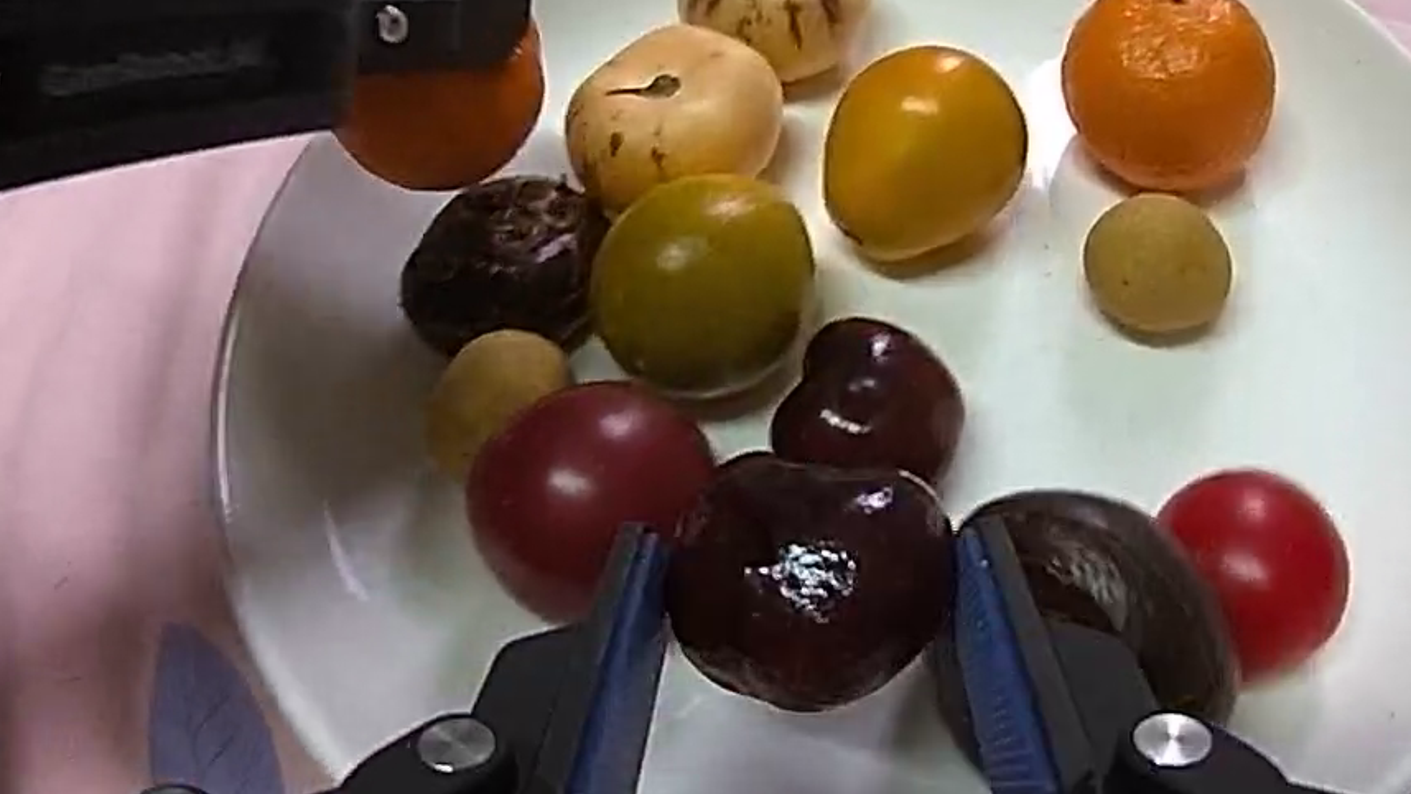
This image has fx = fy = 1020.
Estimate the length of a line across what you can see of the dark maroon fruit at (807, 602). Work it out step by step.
Real size: about 2.9 cm
Opposite edges: (796, 710), (822, 466)
Apparent size = sqrt((822 - 796)^2 + (710 - 466)^2) = 245 px
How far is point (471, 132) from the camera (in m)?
0.18
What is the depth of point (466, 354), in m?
0.17
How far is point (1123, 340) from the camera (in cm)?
18.9
